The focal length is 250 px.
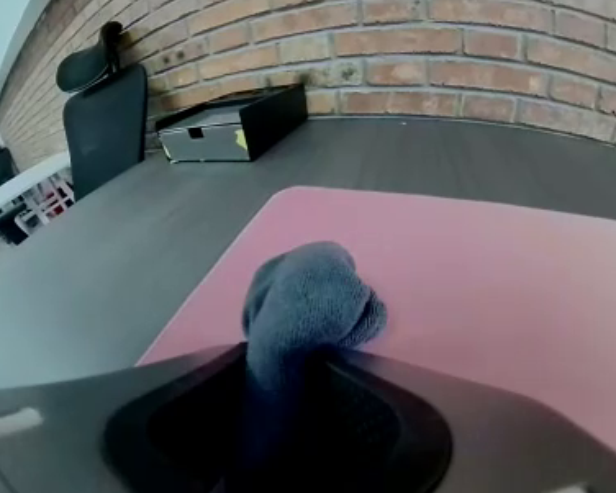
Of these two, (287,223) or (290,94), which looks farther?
(290,94)

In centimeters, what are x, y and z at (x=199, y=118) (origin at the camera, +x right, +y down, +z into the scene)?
(-19.8, -23.5, 39.1)

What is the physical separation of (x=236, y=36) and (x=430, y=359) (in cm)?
65.7

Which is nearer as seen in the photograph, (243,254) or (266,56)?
(243,254)

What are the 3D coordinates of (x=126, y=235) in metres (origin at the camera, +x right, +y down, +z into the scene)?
(-0.204, -0.010, 0.238)

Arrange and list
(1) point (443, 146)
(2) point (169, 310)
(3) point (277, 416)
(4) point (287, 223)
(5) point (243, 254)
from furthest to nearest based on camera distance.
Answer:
(1) point (443, 146) → (4) point (287, 223) → (5) point (243, 254) → (2) point (169, 310) → (3) point (277, 416)

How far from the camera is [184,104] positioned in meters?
0.590

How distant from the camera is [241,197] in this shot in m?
0.270

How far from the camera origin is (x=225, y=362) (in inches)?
3.39

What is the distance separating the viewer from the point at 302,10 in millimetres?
368

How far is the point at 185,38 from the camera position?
458mm

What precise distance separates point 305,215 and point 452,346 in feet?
0.509

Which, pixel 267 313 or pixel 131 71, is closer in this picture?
pixel 267 313

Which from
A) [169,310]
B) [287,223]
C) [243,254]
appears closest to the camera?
[169,310]

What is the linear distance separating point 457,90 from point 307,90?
0.307 metres

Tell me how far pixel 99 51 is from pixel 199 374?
84.7 cm

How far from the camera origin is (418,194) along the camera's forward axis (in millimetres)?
237

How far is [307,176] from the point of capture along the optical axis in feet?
0.963

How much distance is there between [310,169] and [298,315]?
0.806 feet

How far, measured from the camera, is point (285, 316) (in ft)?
0.311

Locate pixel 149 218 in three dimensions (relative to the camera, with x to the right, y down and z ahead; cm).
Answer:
(-18.8, -3.1, 25.9)

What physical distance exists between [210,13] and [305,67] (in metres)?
0.277

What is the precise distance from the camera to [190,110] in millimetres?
429
